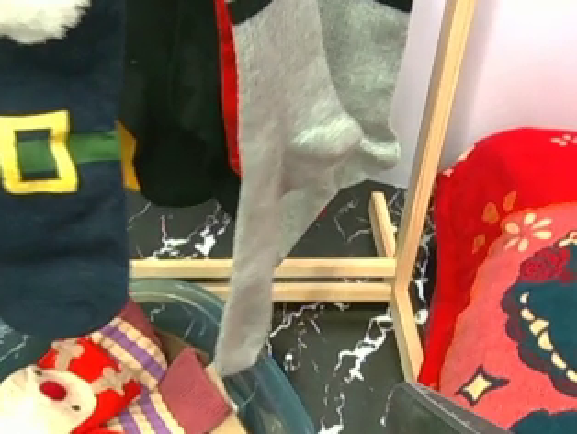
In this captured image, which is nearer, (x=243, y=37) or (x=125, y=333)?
(x=243, y=37)

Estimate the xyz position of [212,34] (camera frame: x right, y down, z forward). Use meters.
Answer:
(-0.063, -0.147, 0.598)

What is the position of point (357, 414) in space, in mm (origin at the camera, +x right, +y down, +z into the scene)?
(55, 158, 574)

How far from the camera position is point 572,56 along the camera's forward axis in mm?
681

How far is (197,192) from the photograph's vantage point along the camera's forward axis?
2.455 feet

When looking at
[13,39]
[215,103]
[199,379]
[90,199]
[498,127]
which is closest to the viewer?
[13,39]

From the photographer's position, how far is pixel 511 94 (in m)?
0.72

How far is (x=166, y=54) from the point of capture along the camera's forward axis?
2.053ft

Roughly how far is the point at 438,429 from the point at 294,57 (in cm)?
25.1

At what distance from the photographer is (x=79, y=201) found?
1.110 ft

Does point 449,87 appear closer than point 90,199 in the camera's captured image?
No

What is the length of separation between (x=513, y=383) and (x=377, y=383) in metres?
0.17

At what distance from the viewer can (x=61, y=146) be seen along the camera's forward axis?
0.33 m

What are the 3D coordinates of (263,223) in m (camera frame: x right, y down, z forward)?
(-0.014, 0.004, 0.378)

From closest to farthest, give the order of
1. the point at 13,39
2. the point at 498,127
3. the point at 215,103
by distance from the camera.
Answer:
1. the point at 13,39
2. the point at 215,103
3. the point at 498,127

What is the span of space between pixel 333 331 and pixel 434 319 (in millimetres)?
87

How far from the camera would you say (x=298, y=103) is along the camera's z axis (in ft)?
1.18

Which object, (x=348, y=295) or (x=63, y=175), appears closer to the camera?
(x=63, y=175)

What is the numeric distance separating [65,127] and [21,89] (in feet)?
0.09

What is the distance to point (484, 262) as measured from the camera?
0.58 metres

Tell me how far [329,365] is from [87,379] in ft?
0.69

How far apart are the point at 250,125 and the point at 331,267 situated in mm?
343

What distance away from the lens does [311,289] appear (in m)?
0.66
